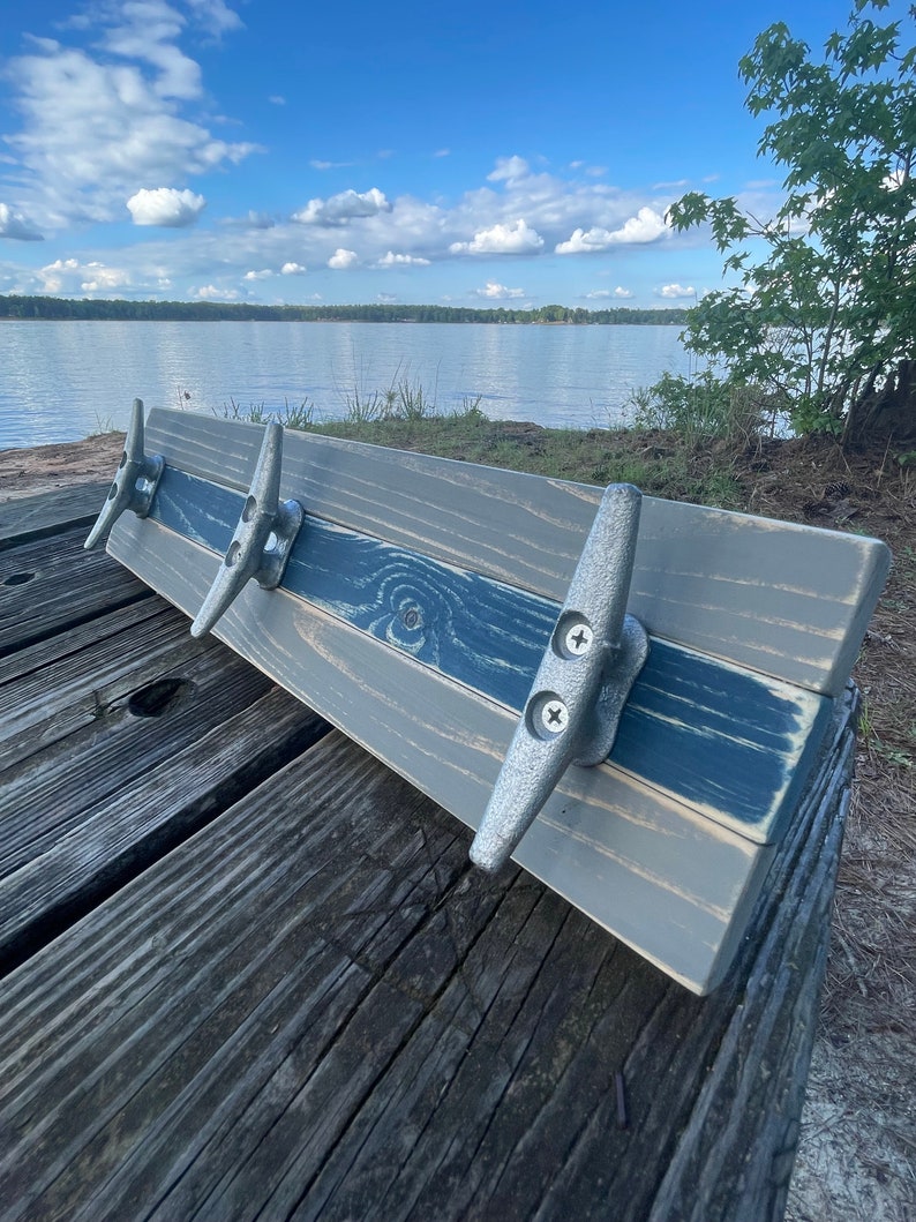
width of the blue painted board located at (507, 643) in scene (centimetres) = 7.2
